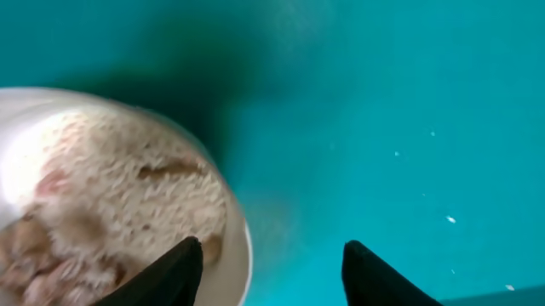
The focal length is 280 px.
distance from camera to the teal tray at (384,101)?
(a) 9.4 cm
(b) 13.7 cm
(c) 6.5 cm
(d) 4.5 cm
b

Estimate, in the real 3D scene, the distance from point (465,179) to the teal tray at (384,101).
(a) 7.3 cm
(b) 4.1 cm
a

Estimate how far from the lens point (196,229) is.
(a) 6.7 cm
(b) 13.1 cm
b

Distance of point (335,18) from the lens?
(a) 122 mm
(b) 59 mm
a

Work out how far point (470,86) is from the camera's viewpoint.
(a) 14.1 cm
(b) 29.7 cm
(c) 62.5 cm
a

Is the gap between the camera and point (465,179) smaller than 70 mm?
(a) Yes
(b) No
b

